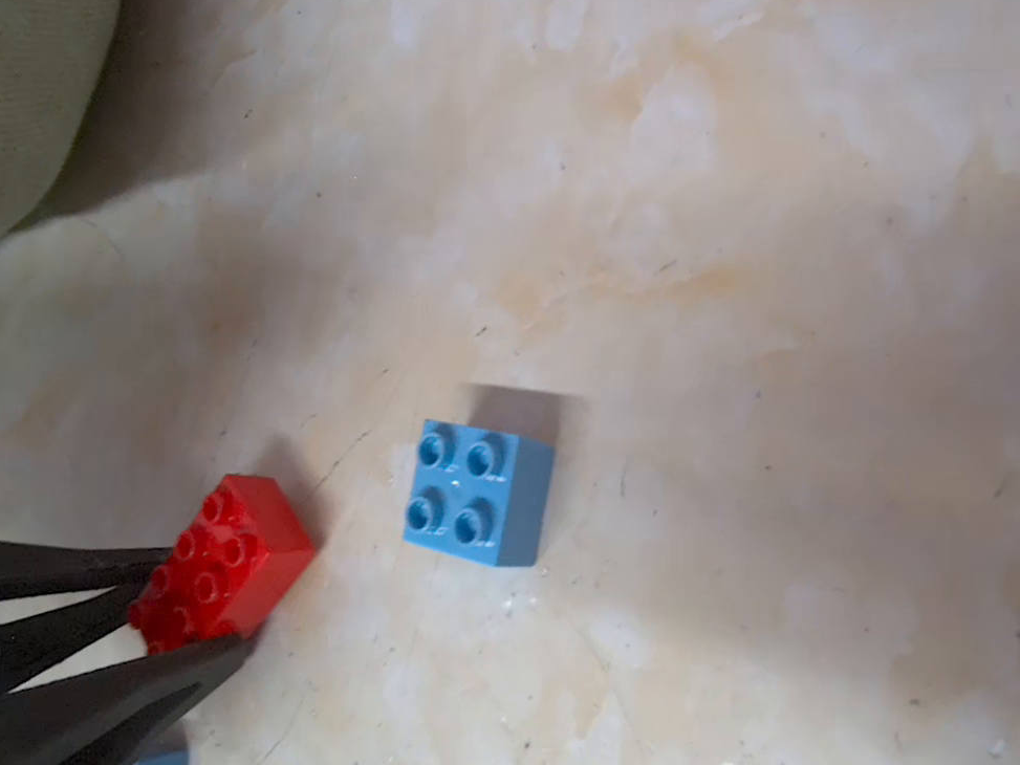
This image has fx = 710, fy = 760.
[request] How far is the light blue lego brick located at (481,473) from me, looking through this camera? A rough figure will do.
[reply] 7 inches
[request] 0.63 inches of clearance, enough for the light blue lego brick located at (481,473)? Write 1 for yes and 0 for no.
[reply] 0
